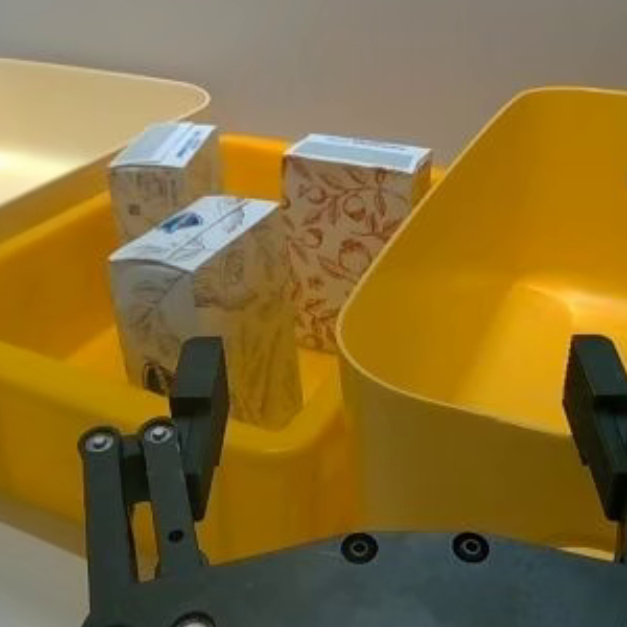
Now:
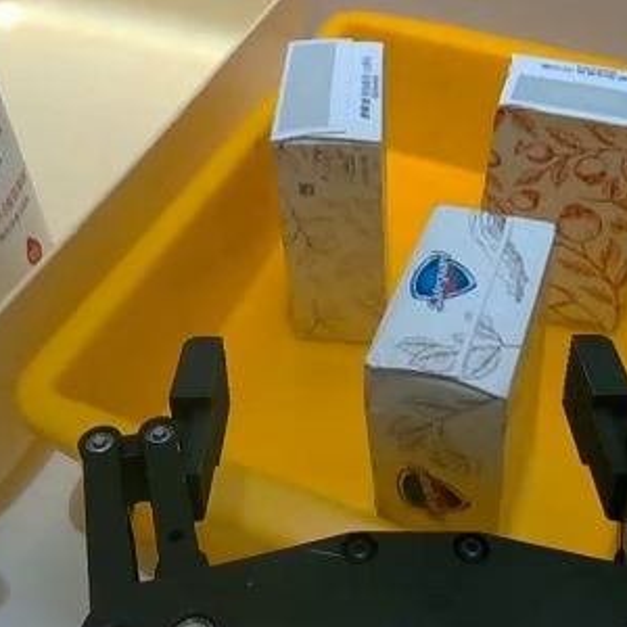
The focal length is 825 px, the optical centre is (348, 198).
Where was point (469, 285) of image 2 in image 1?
[198, 223]
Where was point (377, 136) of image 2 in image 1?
[182, 165]
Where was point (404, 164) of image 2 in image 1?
hidden
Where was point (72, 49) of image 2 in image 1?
[27, 184]
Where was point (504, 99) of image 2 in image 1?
[288, 152]
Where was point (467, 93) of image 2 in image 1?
hidden
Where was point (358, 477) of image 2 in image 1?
hidden
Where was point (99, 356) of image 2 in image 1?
out of view
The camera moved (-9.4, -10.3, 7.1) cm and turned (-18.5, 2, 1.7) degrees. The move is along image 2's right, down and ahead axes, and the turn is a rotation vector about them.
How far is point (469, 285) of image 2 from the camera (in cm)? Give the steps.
In image 1: (198, 223)
Lens distortion: small
Corrected for the turn = (198, 223) rotated by (18.5, -2, -1.7) degrees = (157, -46)
Disparity in y = -46 - 285 = -331 px
Pixels from centre = -46 - 198 = -244 px
Depth = (focal length * move down - pixels from centre * move ahead) / disparity = (825 * (-10.3) - (-244) * 7.1) / (-331) = (-8497.5 - (-1732.4)) / (-331) = -6765.1 / (-331) = 20.4 cm
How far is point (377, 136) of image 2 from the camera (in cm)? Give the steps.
In image 1: (182, 165)
Lens distortion: small
Corrected for the turn = (182, 165) rotated by (18.5, -2, -1.7) degrees = (134, -111)
Disparity in y = -111 - 136 = -247 px
Pixels from centre = -111 - 198 = -309 px
Depth = (focal length * move down - pixels from centre * move ahead) / disparity = (825 * (-10.3) - (-309) * 7.1) / (-247) = (-8497.5 - (-2193.9)) / (-247) = -6303.6 / (-247) = 25.5 cm
